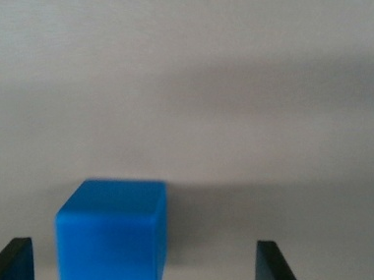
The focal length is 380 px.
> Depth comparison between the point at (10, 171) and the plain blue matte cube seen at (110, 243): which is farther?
the point at (10, 171)
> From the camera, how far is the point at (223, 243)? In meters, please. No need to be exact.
0.23m
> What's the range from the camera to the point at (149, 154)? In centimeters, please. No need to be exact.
22cm
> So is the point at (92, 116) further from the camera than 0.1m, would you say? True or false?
true
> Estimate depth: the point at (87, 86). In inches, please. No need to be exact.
8in
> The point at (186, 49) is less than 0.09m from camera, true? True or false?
false
